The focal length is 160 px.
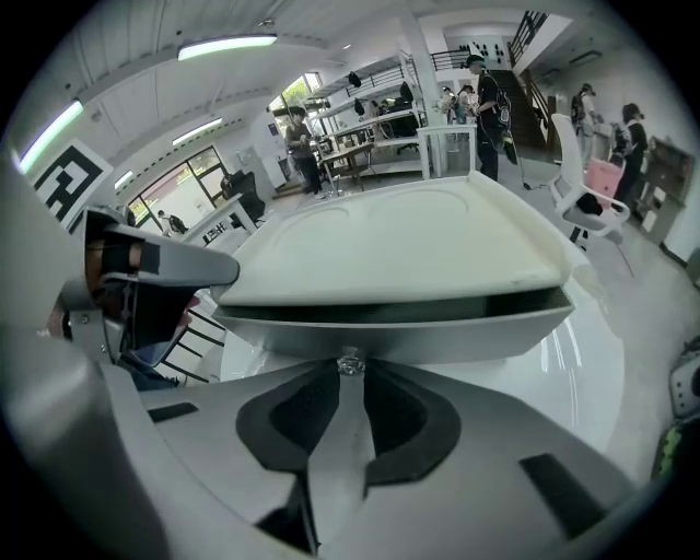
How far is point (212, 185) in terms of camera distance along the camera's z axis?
380.8cm

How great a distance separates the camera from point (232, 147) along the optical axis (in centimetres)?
349.4

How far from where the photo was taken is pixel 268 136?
422.8 cm

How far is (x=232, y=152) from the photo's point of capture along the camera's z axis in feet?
11.701

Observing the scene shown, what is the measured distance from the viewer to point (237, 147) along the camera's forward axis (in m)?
3.605

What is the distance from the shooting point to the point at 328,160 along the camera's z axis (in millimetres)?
2117

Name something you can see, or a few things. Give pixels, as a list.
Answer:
- small clear knob [348,359]
- cream box [405,258]
- drawer [439,334]
